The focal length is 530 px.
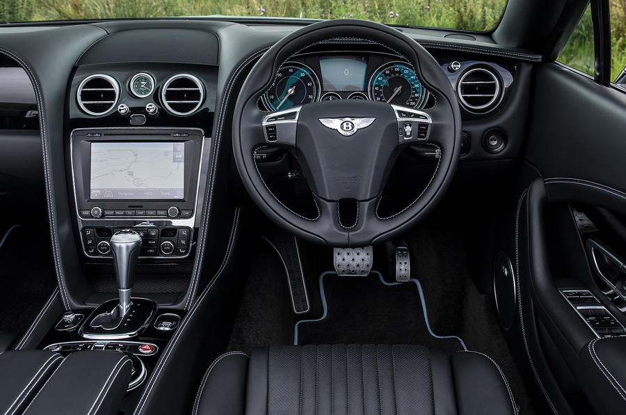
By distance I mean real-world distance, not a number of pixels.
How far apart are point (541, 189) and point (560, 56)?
0.44 metres

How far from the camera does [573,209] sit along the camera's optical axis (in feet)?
4.95

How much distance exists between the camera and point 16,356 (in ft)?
3.44

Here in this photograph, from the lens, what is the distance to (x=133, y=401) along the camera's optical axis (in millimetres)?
1110

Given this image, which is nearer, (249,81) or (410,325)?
(249,81)

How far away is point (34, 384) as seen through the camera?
0.97 m

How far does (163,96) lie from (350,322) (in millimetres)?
1193

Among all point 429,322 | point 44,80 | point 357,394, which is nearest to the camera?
point 357,394

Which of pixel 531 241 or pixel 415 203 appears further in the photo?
pixel 531 241

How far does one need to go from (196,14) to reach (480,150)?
1.18 metres

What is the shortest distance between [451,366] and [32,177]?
1.50 metres

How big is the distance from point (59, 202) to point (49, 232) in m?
0.83

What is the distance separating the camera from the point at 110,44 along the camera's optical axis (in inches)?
67.3

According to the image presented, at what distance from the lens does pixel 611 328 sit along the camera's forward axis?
1.29 m

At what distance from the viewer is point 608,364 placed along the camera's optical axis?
1.04 m

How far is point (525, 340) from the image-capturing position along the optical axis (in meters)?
1.65

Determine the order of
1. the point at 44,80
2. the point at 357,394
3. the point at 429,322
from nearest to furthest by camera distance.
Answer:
1. the point at 357,394
2. the point at 44,80
3. the point at 429,322

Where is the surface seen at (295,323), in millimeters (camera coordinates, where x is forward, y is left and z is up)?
(2188, 73, -480)

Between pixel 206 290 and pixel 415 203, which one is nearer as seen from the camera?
pixel 415 203

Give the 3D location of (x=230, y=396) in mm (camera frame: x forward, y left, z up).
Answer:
(1191, 186, -426)

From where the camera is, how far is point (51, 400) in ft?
3.04

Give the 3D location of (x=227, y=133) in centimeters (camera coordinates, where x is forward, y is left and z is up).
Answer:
(159, 26, 22)

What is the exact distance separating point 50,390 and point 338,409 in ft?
1.90
